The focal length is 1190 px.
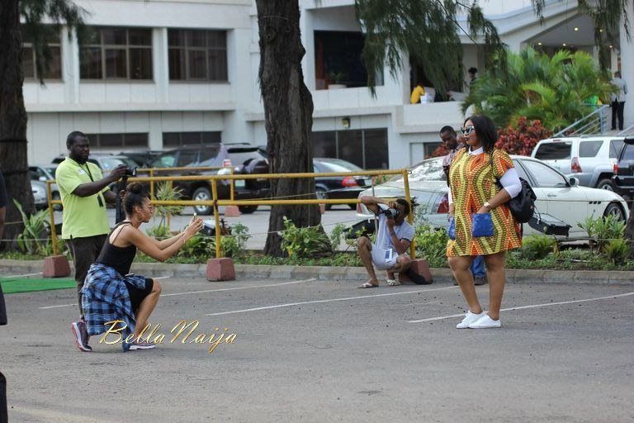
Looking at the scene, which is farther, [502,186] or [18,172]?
[18,172]

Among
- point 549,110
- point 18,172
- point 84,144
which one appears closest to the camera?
point 84,144

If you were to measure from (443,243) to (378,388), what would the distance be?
7772mm

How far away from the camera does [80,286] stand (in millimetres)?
11273

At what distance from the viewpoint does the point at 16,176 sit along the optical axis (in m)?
19.8

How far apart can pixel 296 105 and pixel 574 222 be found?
4.42 metres

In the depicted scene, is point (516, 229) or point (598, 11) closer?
point (516, 229)

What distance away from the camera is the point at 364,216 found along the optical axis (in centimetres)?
1812

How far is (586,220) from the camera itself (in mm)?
15289

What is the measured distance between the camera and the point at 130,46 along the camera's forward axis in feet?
153

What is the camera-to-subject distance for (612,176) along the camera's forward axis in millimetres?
26062

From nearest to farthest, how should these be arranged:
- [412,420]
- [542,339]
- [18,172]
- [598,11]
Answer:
[412,420] < [542,339] < [598,11] < [18,172]

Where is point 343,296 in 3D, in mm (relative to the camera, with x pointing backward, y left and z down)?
(-13297, -301, 949)

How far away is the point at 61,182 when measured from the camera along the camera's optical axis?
11.3 meters

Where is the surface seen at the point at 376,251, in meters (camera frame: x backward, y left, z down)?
(-13.92, -0.70, 0.47)

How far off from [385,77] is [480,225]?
32.2m

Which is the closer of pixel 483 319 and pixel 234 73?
pixel 483 319

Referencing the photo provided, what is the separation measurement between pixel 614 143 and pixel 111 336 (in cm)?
1934

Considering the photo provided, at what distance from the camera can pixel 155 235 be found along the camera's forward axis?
60.0 ft

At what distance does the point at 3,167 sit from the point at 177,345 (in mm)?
10601

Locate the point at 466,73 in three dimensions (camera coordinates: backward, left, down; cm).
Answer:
(-1789, -226, -209)

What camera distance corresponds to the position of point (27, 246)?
19312 mm

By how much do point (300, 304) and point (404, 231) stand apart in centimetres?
201
